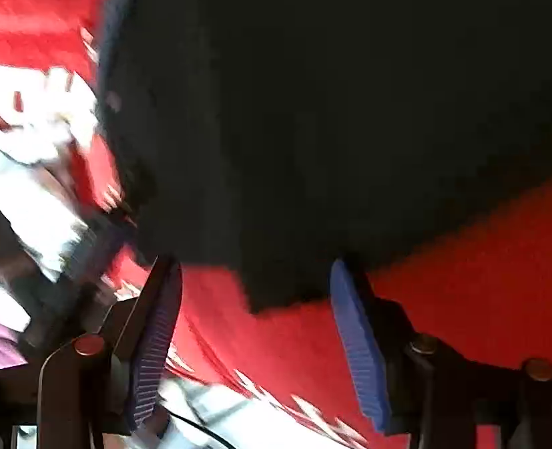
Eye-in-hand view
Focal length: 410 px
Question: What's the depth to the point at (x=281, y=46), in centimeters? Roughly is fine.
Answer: 13 centimeters

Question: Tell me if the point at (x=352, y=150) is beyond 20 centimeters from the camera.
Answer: nope

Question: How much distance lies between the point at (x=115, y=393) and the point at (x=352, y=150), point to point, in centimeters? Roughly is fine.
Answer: 10 centimeters

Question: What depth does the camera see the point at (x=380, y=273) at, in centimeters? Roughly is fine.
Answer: 14 centimeters

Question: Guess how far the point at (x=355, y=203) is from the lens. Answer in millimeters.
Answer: 135 millimeters

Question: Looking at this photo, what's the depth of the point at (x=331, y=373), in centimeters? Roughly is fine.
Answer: 23 centimeters

